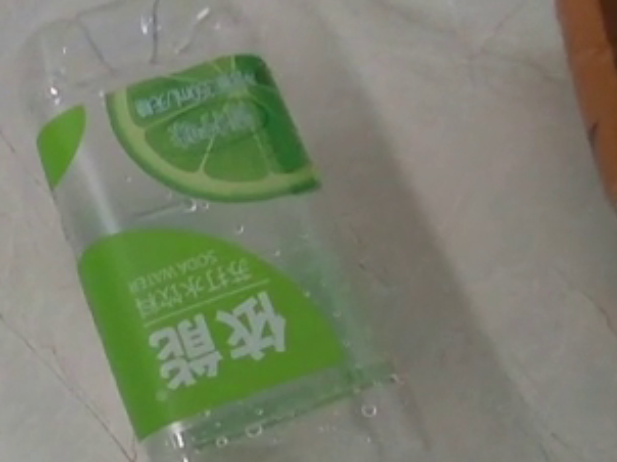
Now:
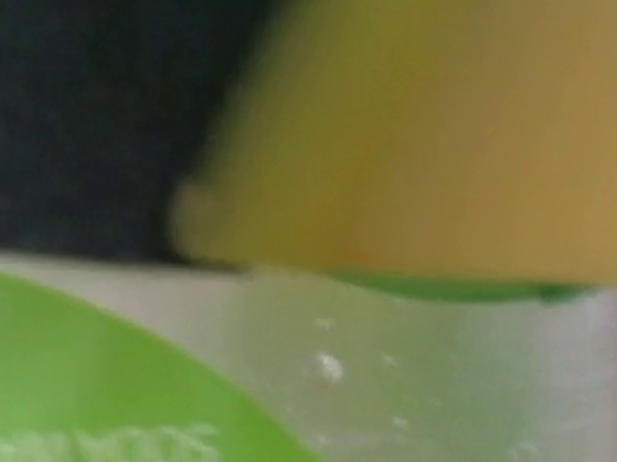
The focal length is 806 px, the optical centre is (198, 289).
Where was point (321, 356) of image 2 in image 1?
moved
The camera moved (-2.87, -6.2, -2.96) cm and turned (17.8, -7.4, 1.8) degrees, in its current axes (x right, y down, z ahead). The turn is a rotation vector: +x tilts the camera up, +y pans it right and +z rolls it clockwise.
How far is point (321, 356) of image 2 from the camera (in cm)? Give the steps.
Same point in image 1: it moved, so can't triangulate
Estimated depth ≈ 4.9 cm
